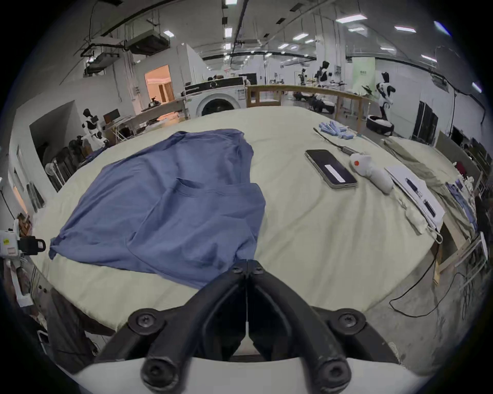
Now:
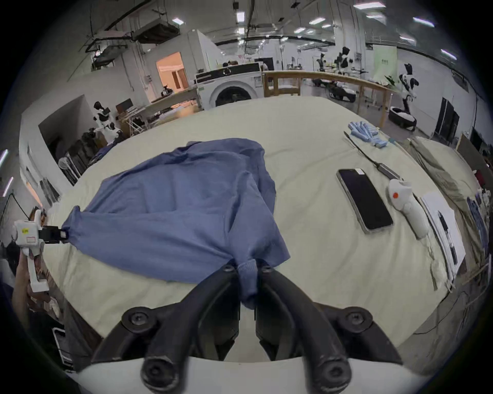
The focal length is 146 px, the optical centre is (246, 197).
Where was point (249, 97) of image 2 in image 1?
[233, 108]
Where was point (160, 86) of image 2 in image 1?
[148, 98]
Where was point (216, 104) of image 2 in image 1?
[202, 114]
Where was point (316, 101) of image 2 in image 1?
[293, 108]
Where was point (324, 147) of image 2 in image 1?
[296, 139]
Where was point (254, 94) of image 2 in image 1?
[238, 105]
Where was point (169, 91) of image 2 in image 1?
[156, 103]
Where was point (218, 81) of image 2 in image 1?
[205, 94]
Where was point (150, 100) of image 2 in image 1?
[137, 111]
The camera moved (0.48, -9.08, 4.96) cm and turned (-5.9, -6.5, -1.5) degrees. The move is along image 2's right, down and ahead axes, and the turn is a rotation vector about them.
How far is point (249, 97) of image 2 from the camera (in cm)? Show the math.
In image 1: (233, 108)
Lens distortion: too large to triangulate
Depth ≈ 115.5 cm
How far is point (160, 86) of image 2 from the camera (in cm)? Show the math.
In image 1: (148, 98)
Lens distortion: too large to triangulate
Depth ≈ 409.3 cm
